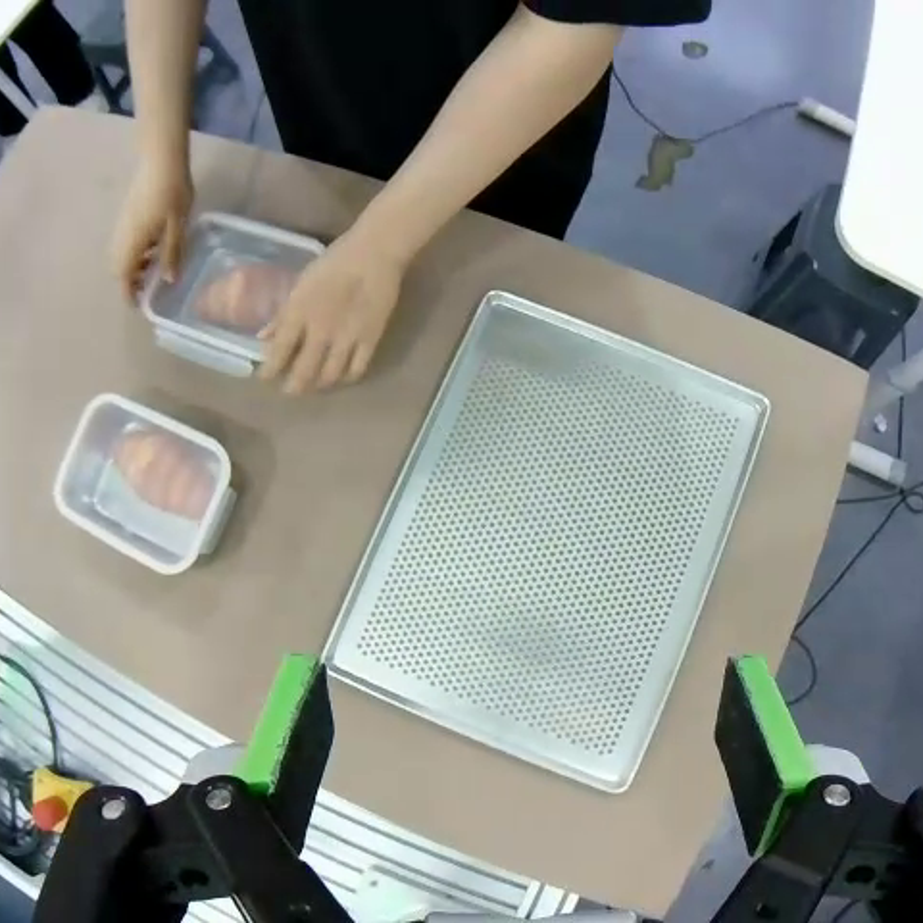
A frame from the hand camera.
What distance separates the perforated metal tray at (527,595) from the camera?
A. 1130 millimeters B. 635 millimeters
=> B.
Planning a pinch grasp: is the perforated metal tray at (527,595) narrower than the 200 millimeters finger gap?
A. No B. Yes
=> A.
